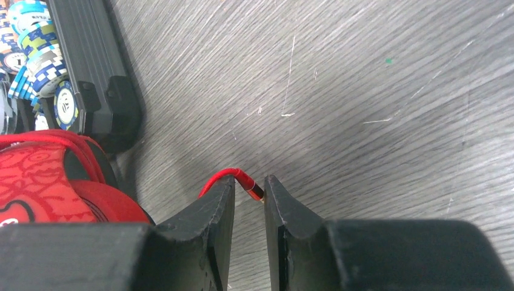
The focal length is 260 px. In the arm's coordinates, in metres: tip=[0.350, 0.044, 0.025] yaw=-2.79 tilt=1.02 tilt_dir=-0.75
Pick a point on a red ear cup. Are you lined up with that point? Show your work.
Red ear cup: at (114, 208)
Where the gripper would land, going straight down: (248, 180)
Gap right in the image ~ -0.037 m
Gap up in the image ~ -0.011 m
Image right, in the arm's axes = (cos(yaw), sin(yaw)) = (cos(-2.79), sin(-2.79)) = (-0.939, -0.344)
Image up, in the arm's axes = (-sin(yaw), cos(yaw)) = (0.344, -0.939)
Move = gap right * image right + gap up * image up = -0.037 * (-0.939, -0.344) + (-0.011) * (0.344, -0.939) = (0.031, 0.023) m
Target = tip + move = (0.350, 0.044) + (0.031, 0.023) = (0.381, 0.067) m
Length of the move = sqrt(0.031**2 + 0.023**2) = 0.039 m
Lined up (within 0.02 m)? 0.039 >= 0.02, so no
